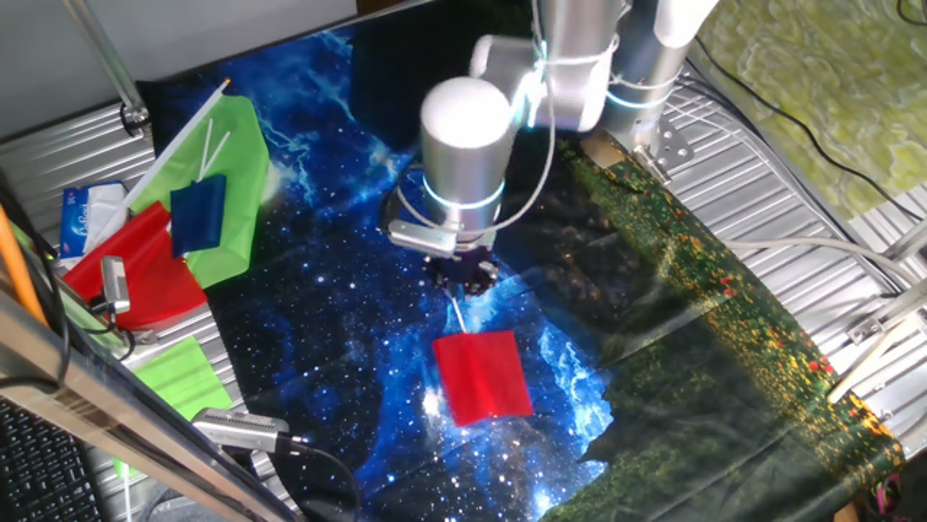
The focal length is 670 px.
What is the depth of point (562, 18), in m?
0.709
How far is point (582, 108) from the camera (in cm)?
77.4
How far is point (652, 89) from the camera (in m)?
1.040
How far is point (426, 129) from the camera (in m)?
0.703
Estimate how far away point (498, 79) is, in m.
0.681
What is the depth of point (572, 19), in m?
0.705
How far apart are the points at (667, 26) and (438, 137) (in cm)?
42.7
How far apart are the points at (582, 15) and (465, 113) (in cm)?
17.1
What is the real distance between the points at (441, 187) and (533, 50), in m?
0.195
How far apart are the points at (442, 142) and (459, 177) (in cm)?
5.3
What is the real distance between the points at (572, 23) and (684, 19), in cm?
28.3
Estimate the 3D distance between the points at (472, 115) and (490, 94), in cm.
3.0
